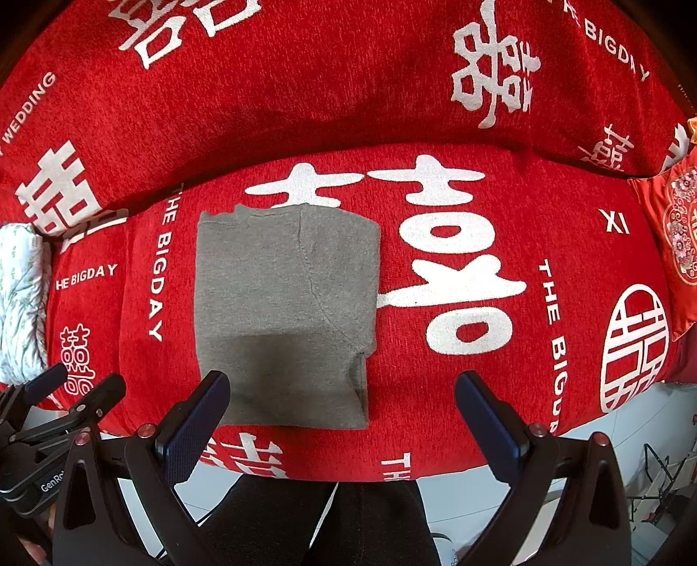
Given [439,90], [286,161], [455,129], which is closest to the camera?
[439,90]

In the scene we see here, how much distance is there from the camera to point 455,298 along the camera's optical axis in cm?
31.6

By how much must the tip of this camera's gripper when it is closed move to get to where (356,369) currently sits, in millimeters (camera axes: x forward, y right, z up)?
(146, 14, -42)

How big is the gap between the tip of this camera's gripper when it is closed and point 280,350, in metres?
0.166

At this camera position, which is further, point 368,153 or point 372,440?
point 368,153

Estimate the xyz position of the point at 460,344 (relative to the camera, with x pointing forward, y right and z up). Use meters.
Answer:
(0.304, 0.144, -0.060)

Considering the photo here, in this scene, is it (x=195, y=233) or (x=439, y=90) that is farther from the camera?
(x=195, y=233)

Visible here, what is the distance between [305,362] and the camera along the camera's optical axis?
0.275 meters

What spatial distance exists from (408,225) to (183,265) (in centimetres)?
34.3

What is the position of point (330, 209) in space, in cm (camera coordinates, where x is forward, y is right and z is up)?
(31.9, -1.5, 10.5)

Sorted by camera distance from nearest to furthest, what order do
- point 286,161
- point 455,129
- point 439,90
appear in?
1. point 439,90
2. point 455,129
3. point 286,161

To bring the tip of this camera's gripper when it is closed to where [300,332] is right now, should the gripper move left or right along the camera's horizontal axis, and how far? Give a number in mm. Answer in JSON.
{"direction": "left", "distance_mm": 46}

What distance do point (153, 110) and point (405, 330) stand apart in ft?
1.514

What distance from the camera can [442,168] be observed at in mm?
364

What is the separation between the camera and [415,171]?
36.6cm

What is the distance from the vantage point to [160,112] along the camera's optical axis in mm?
244

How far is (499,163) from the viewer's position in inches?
13.95

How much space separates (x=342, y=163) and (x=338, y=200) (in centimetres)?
7.3

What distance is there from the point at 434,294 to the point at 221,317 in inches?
10.06

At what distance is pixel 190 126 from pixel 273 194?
0.560 ft

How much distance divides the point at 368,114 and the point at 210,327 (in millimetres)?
334

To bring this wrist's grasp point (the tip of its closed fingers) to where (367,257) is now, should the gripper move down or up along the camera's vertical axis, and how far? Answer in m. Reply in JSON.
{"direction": "up", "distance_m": 0.079}

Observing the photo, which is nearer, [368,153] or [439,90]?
[439,90]

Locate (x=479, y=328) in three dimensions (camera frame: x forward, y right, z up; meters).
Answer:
(0.306, 0.171, -0.043)

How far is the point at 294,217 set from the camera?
319 millimetres

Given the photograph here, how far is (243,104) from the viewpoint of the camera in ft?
0.862

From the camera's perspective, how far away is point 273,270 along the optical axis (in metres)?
0.299
